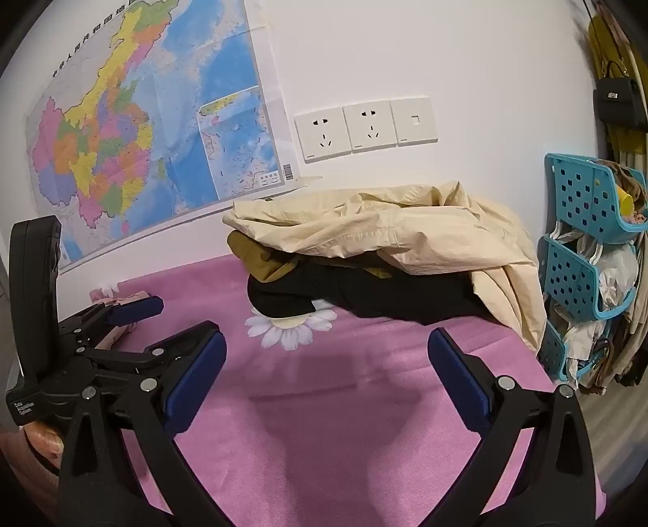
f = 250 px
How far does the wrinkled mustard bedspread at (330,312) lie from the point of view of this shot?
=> not visible
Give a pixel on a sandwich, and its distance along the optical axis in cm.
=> not in frame
